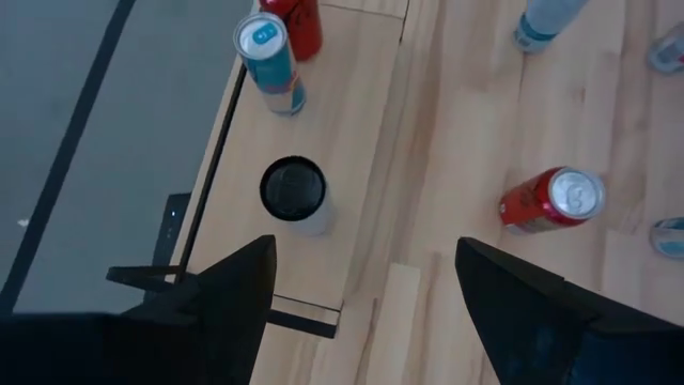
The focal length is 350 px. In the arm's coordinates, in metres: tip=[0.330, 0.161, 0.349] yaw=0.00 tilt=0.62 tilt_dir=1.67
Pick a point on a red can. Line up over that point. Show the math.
Red can: pixel (307, 31)
Going straight down, the gripper lands at: (373, 284)
Offset right in the picture ≈ -0.074 m
Offset up in the picture ≈ 0.296 m
Picture right, in the arm's axes = (cos(yaw), sin(yaw)) = (cos(0.00), sin(0.00)) = (1.000, 0.000)
Picture up, in the arm's axes = (-sin(yaw), cos(yaw)) = (0.000, 1.000)
Move = offset right × picture right + offset up × picture up = -0.074 × (1.000, 0.000) + 0.296 × (0.000, 1.000) = (-0.074, 0.296) m
New position = tip + move = (0.330, 0.161) + (-0.074, 0.296) = (0.256, 0.457) m
Length of the move = √((-0.074)² + 0.296²) = 0.305 m
Lined up to begin with (within 0.02 m)? 0.305 ≥ 0.02, so no
